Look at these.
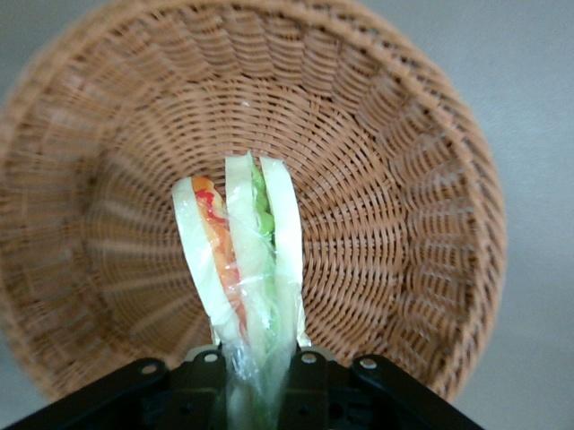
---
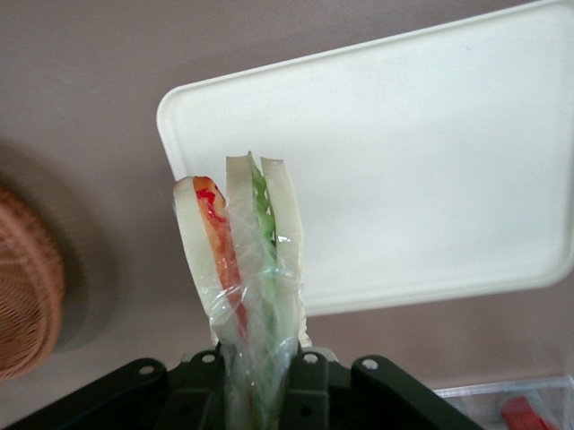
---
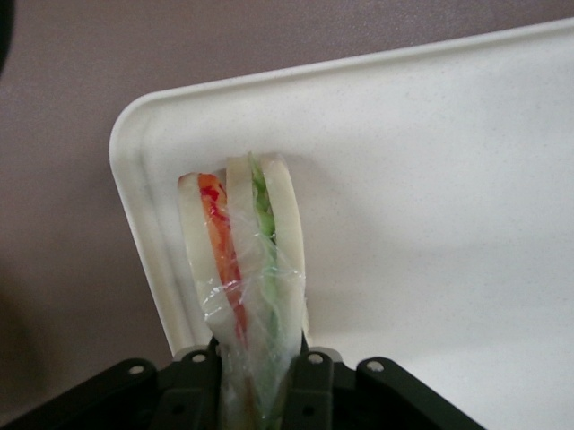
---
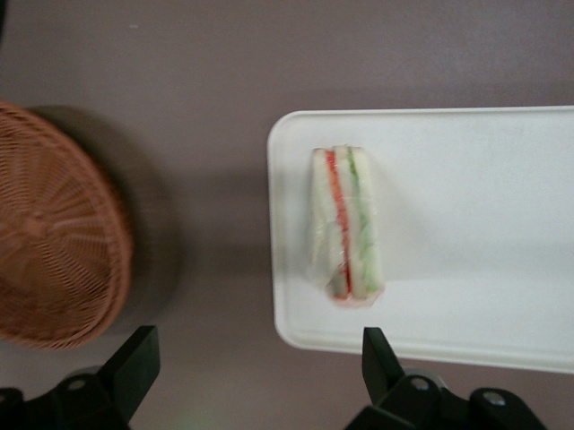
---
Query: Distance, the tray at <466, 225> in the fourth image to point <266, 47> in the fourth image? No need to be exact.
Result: Somewhere around 259 millimetres.
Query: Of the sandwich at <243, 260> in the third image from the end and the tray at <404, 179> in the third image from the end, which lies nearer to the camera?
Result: It looks like the sandwich is nearer.
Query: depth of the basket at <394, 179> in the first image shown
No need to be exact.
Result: 217 millimetres or so.
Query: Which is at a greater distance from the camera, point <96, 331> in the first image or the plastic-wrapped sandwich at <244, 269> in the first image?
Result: Point <96, 331> in the first image lies farther out.
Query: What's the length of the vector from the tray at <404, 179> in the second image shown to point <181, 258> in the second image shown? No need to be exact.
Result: The distance is about 253 millimetres.
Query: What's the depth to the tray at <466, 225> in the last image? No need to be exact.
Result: 342 millimetres, roughly.
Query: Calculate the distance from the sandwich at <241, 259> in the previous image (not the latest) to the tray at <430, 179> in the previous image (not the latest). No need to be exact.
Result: Around 105 millimetres, point to point.
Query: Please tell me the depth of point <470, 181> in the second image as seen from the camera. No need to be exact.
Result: Its depth is about 331 millimetres.
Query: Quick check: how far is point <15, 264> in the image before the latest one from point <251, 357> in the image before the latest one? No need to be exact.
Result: My estimate is 195 millimetres.
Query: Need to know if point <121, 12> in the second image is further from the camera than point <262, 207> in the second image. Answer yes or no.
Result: Yes.
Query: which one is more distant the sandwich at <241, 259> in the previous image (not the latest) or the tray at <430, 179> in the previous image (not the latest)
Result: Probably the tray.
